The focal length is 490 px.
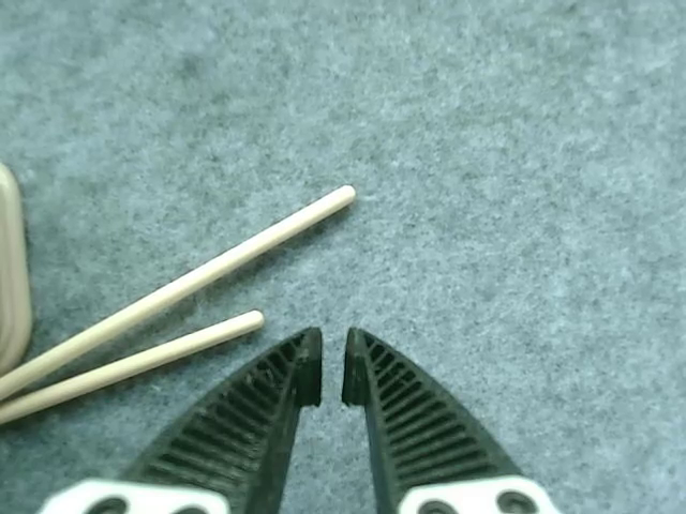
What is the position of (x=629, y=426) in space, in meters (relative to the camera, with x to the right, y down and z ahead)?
(0.128, 0.077, 0.214)

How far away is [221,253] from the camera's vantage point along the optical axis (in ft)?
0.719

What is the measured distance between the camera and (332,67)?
23.4cm

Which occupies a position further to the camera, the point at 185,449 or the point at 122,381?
the point at 122,381

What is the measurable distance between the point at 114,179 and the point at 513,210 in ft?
0.607

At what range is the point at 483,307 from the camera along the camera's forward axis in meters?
0.221

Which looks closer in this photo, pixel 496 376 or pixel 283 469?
pixel 283 469

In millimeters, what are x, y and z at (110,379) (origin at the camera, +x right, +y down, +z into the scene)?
(-91, 52, 196)

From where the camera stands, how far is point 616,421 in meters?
0.215

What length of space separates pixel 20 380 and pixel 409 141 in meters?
0.192

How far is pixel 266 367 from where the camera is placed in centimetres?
11.7

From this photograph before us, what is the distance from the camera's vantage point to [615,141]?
23.3 centimetres

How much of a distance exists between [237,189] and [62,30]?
114 mm

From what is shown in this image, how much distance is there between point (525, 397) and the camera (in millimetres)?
215

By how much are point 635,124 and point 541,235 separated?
0.238 feet

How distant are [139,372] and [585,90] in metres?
0.241

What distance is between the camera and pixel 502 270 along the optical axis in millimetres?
223

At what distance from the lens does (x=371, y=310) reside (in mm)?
218

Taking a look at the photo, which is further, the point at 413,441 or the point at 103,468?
the point at 103,468

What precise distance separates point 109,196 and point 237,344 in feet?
0.293

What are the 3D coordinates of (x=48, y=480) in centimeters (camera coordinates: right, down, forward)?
(-12.2, 9.6, 20.5)
